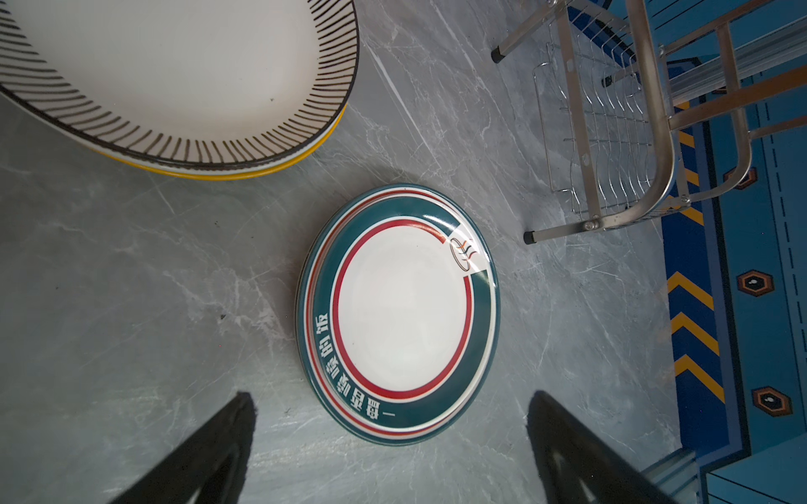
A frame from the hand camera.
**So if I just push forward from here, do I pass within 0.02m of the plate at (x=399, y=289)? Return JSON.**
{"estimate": false}

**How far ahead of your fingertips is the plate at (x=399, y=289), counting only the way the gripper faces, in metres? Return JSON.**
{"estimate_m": 0.144}

